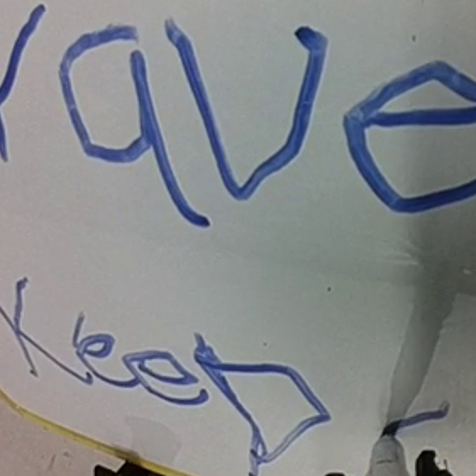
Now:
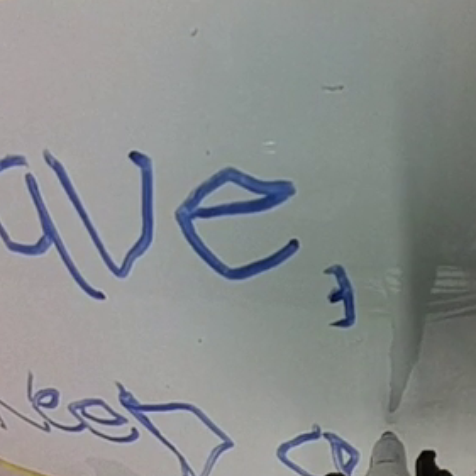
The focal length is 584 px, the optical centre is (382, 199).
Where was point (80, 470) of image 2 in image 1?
[115, 429]
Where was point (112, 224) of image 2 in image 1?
[246, 126]
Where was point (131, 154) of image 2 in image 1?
[298, 32]
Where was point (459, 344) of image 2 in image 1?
out of view
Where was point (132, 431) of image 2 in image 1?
[201, 392]
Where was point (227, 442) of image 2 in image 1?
[323, 416]
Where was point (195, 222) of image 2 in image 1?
[369, 132]
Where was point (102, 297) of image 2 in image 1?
[205, 224]
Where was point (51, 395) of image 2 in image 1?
[103, 342]
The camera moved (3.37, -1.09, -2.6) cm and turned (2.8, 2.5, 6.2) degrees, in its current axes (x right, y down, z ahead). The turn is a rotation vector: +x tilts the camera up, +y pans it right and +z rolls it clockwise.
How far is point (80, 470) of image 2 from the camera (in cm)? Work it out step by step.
In image 1: (115, 429)
Lens distortion: too large to triangulate
Depth by eye ≈ 20.2 cm
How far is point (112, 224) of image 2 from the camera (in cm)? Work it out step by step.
In image 1: (246, 126)
Lens distortion: too large to triangulate
Depth by eye ≈ 12.8 cm
